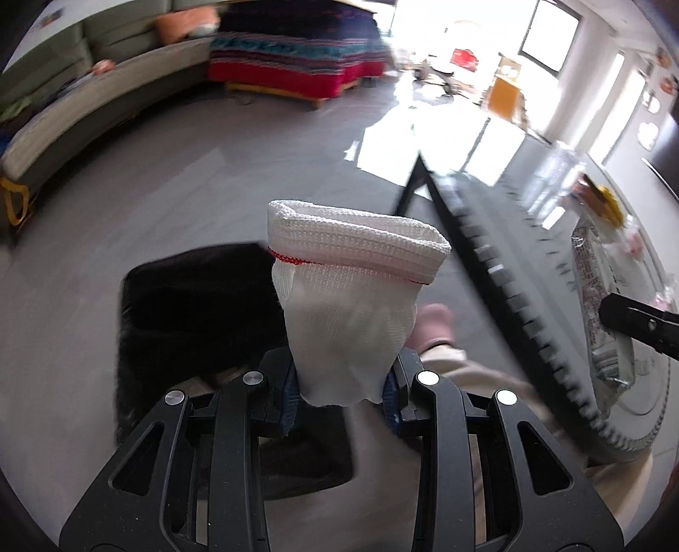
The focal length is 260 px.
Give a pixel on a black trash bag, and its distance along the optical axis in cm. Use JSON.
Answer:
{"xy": [191, 323], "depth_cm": 40.2}

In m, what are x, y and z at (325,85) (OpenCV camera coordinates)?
(-0.081, -0.959, 1.106)

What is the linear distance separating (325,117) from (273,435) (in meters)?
1.442

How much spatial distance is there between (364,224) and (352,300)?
26mm

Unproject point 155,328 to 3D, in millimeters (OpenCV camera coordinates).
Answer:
(-313, 95, 353)

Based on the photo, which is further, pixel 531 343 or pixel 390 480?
pixel 390 480

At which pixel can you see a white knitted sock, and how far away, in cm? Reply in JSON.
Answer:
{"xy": [352, 306], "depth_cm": 7.7}

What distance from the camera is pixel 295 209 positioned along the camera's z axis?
0.081 meters

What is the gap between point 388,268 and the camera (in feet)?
0.254

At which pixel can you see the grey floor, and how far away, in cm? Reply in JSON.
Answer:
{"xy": [178, 178], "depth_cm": 78.9}

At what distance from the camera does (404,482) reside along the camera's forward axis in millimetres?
407

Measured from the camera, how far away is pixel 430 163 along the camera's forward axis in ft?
0.816

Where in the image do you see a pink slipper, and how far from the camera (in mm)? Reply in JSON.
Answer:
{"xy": [433, 327], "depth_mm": 540}

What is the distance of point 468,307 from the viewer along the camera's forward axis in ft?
2.195

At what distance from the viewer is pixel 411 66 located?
2285 mm

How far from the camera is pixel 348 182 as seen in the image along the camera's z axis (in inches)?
35.61

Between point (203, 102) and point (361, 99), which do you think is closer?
point (203, 102)

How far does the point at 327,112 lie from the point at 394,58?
0.906 metres

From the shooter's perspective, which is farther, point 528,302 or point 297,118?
point 297,118

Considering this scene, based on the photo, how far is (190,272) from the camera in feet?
1.190

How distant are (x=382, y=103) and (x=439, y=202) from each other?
1701 millimetres
